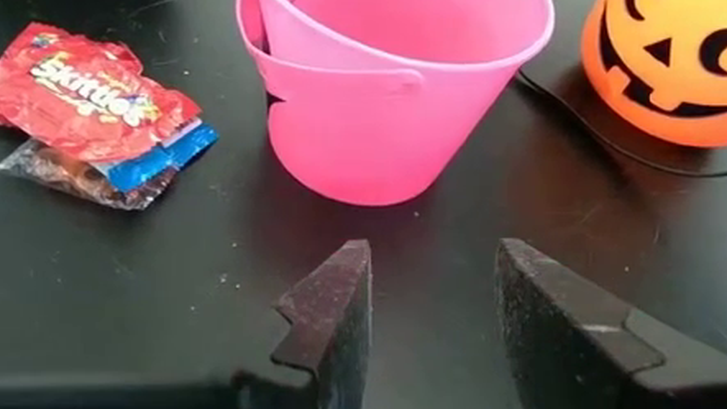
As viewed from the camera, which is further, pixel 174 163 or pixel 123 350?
pixel 174 163

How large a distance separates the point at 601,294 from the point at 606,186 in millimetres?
303

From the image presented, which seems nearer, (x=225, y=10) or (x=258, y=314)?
(x=258, y=314)

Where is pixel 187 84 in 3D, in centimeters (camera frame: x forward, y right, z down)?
(32.8, -10.8, -7.4)

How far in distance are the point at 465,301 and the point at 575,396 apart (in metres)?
0.206

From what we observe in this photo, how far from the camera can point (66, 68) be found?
273mm

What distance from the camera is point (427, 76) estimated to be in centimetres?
20.0

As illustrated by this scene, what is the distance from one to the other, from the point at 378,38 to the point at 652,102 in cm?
19.6

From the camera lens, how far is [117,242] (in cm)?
25.8

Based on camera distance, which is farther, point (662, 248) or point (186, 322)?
point (662, 248)

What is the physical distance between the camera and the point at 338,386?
0.069 meters

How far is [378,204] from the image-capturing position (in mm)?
302

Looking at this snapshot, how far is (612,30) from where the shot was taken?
36.0cm

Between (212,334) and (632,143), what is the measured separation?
31.6 centimetres

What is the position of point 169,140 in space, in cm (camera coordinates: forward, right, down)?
(28.2, -10.1, -3.4)

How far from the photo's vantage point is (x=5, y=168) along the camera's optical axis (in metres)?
0.260

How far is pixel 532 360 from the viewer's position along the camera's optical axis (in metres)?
0.087

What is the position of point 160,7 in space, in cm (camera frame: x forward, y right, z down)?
(36.5, -14.0, -13.6)

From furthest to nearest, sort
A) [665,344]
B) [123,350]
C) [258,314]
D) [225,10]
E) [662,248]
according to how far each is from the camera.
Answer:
[225,10] > [662,248] > [258,314] > [123,350] > [665,344]

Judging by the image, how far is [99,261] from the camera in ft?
0.822

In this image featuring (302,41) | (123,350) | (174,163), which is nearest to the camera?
(302,41)

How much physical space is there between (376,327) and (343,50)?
132mm

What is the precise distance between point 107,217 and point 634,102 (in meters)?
0.342
